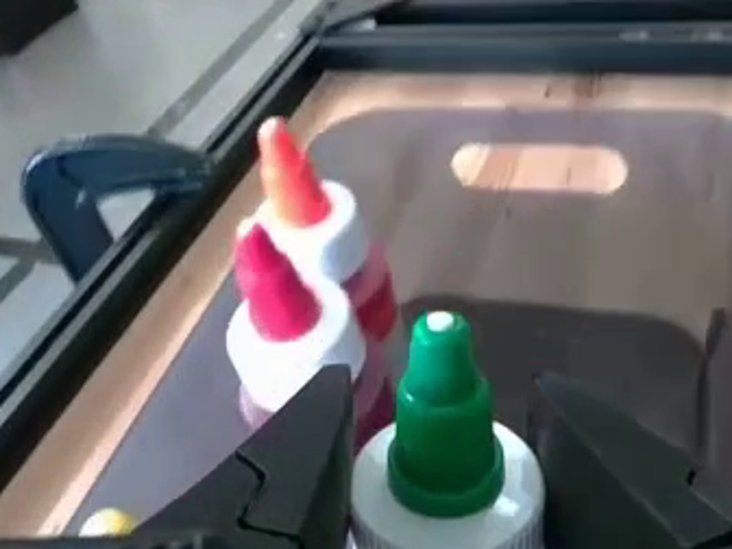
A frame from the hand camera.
1. Is the green-capped bottle located at <438, 476> nearer than 0.05 m to the camera or not?
no
2. Would the spot at <221, 86> be farther from the viewpoint than the spot at <641, 129>?
yes
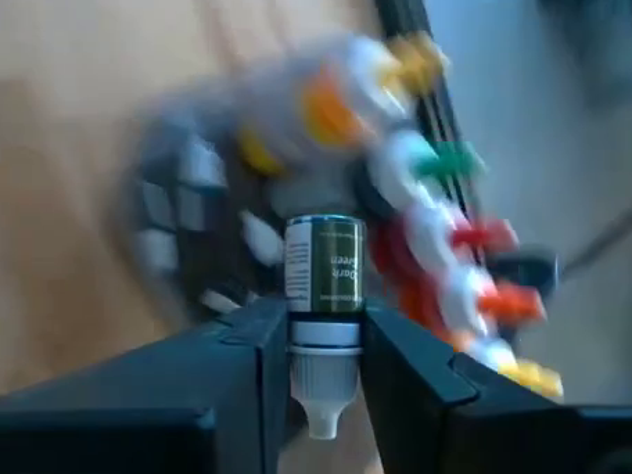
3. Is the tiny dark-labelled bottle located at <326, 262> nearer than 0.07 m to the camera or not?
no
4. Would the spot at <617, 216> be farther from the viewpoint than the spot at <74, 234>?
yes
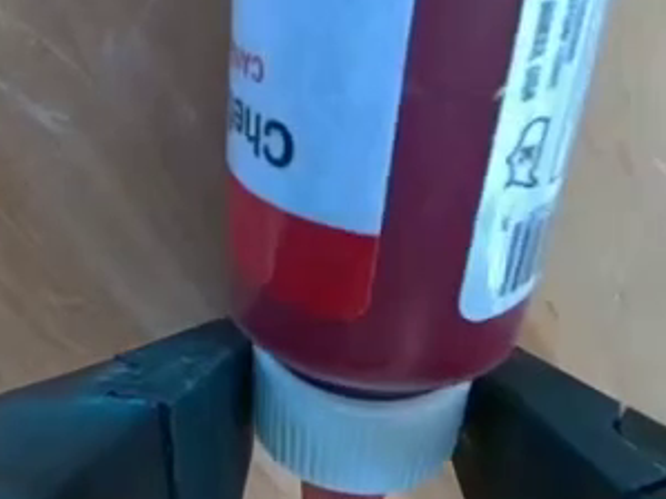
5. Is the red food coloring bottle located at <395, 154> nearer than 0.04 m to the camera or not?
no
